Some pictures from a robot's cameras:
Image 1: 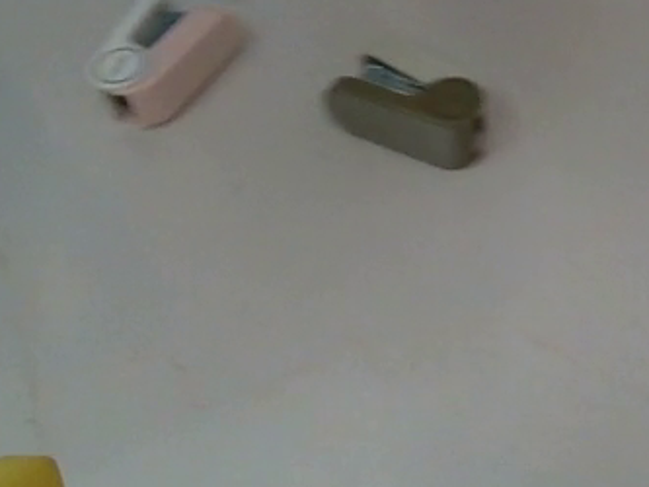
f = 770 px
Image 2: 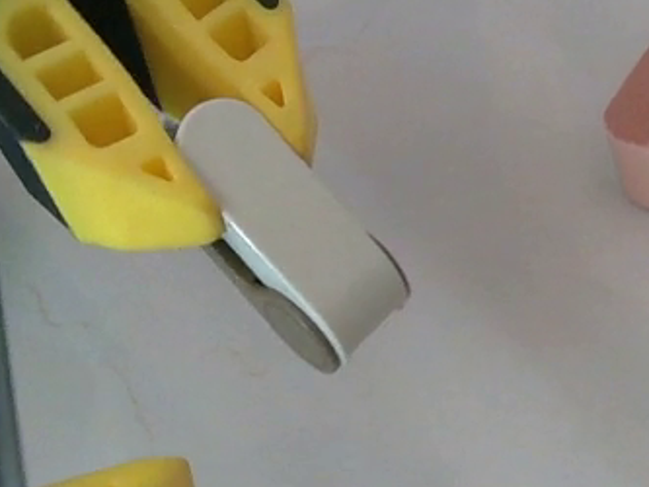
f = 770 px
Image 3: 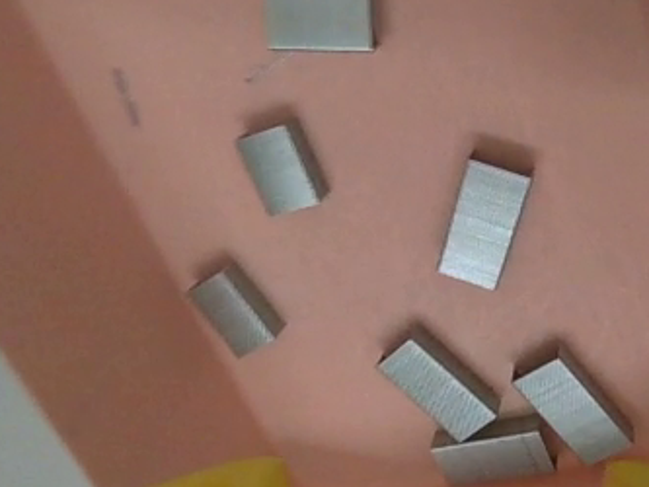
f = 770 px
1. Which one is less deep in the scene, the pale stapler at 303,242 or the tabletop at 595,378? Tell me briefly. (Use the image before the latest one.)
Closer: the pale stapler
